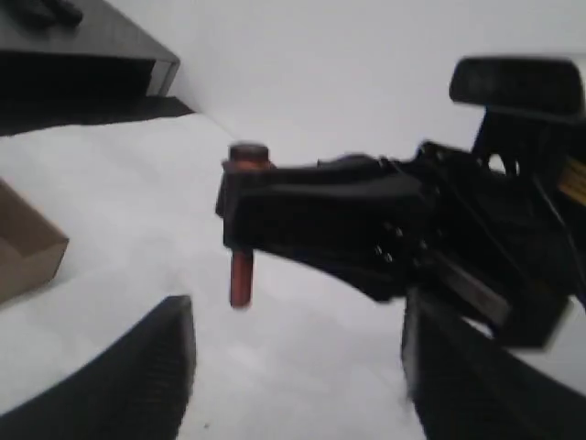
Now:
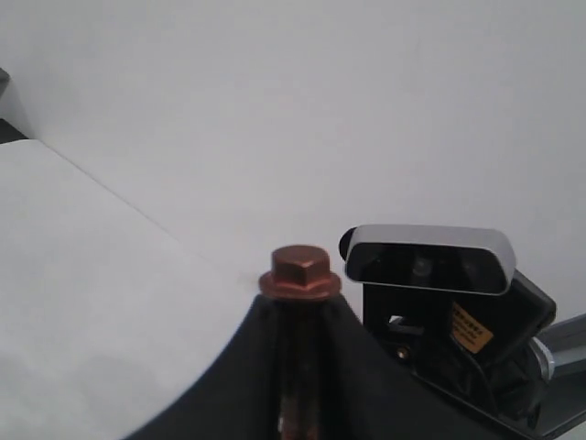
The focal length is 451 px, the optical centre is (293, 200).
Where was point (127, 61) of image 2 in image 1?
[284, 34]
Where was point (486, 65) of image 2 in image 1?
out of view
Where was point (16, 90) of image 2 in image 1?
[188, 69]
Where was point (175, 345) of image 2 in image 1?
[324, 306]
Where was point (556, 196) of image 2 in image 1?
out of view
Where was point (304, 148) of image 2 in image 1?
[463, 110]
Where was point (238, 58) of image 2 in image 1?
[393, 18]
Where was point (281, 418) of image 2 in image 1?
moved
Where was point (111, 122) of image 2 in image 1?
[267, 94]
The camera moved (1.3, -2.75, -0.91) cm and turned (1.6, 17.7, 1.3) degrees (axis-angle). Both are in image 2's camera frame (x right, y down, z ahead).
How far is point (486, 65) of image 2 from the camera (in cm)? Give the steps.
Same point in image 1: out of view, so can't triangulate
Depth by eye ≈ 54.2 cm
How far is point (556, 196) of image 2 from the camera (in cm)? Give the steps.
Same point in image 1: out of view, so can't triangulate
Depth by eye ≈ 58.4 cm
